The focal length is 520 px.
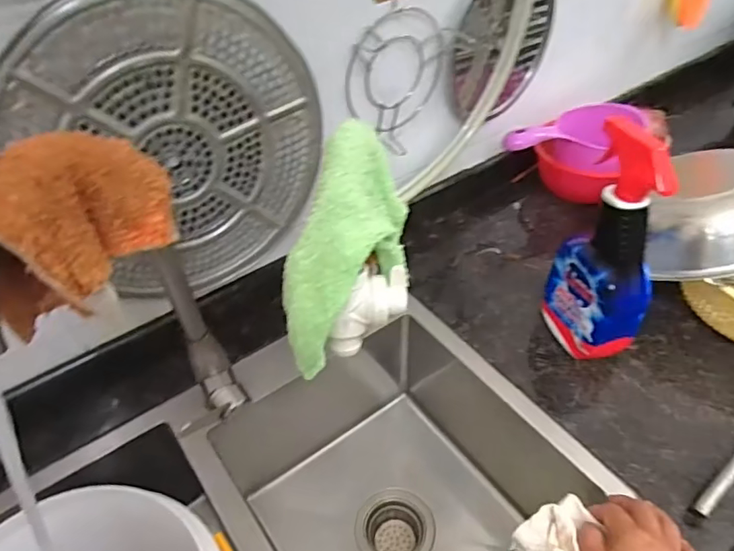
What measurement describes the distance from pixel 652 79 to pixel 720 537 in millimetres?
935

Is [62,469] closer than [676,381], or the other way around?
[62,469]

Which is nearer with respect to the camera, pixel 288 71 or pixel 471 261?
pixel 288 71

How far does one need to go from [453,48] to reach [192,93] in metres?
0.358

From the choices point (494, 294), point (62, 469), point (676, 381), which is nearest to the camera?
point (62, 469)

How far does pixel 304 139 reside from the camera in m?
0.638

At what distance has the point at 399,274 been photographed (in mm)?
465

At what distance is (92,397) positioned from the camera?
0.597 metres

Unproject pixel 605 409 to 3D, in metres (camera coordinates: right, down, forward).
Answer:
(0.279, 0.158, 0.594)

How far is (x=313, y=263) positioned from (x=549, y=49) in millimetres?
626

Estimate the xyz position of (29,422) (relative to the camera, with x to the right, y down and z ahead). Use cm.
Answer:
(-35.9, 15.7, 53.9)

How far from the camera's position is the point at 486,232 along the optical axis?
83.9 centimetres

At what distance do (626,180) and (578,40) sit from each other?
459 millimetres

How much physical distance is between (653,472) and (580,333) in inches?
6.74

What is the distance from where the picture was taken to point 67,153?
341mm

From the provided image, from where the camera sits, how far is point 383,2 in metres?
0.623

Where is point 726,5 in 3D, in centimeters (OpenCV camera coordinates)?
(78.8, -58.6, 118.1)

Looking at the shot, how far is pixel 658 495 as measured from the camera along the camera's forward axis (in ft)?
1.684

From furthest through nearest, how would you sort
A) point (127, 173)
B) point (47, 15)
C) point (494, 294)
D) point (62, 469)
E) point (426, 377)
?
point (426, 377) > point (494, 294) > point (62, 469) > point (47, 15) > point (127, 173)

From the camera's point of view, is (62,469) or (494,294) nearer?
(62,469)

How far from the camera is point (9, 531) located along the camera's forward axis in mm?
459

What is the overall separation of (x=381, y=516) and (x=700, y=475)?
41.2 centimetres

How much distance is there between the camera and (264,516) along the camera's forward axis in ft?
2.332
